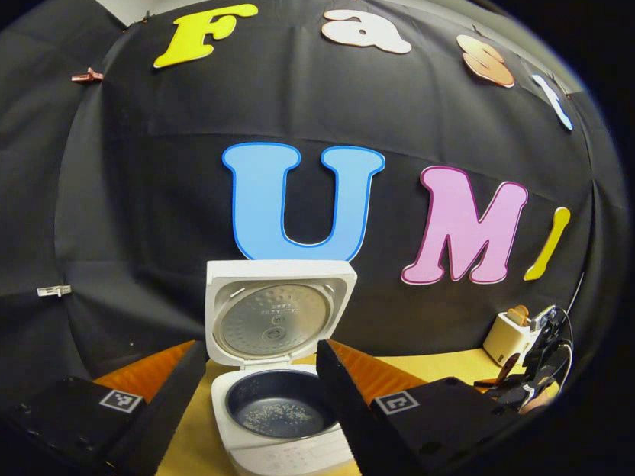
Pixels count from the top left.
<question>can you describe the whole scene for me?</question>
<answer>an open white rice cooker with a dark inner pot sits on a yellowish wooden-looking table, with a gripper's two fingers on either side of it. behind it hangs a black cloth with large colorful letters on it. off to the right there's a small white toaster-like thing with something brown sticking out of the top, next to some dark equipment and cables.</answer>
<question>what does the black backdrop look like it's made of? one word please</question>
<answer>fabric</answer>
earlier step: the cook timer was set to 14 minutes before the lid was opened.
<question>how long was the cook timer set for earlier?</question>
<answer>it was set for 14 minutes.</answer>
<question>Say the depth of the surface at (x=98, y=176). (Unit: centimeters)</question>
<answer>43.2cm</answer>
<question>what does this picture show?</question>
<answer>a gripper with orange fingers is reaching toward an open white rice cooker on a table, with big colorful letters on a black backdrop behind it.</answer>
